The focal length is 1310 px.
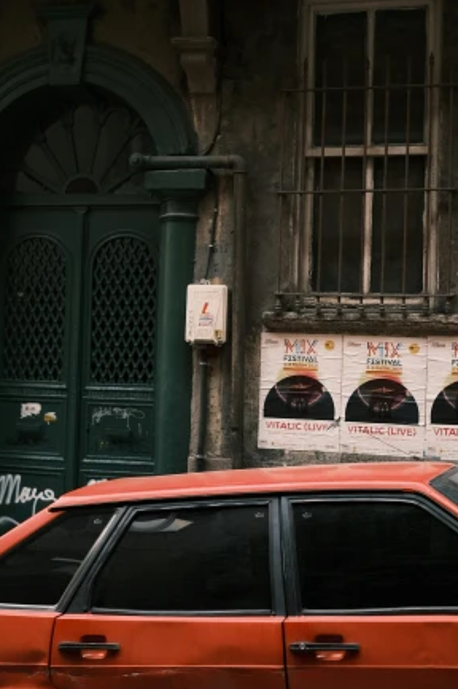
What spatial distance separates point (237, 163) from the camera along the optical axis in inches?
353

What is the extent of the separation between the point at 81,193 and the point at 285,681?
18.0 feet

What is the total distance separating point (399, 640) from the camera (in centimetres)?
506

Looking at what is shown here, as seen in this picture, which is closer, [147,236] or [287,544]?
[287,544]

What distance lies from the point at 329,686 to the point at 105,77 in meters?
5.56

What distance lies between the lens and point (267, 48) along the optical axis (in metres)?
9.08

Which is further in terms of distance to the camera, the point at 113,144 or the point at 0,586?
the point at 113,144

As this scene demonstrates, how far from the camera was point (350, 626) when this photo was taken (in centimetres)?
512

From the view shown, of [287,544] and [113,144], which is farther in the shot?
[113,144]

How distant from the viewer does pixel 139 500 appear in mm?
5582

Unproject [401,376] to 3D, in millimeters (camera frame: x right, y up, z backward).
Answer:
(1138, -209, -8645)

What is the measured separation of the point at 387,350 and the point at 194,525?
138 inches

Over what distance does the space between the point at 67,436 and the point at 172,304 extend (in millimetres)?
1390

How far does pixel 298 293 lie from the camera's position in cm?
895

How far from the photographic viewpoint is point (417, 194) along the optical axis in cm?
889

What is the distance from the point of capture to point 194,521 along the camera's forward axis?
5.49 metres

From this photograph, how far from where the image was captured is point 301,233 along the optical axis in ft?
29.8

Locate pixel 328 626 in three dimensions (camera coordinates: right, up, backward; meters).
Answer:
(0.39, -1.10, -5.14)

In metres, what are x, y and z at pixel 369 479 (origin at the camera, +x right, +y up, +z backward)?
(0.58, -0.56, -5.41)

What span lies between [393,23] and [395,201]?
124 cm

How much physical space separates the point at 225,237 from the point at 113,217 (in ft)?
3.42
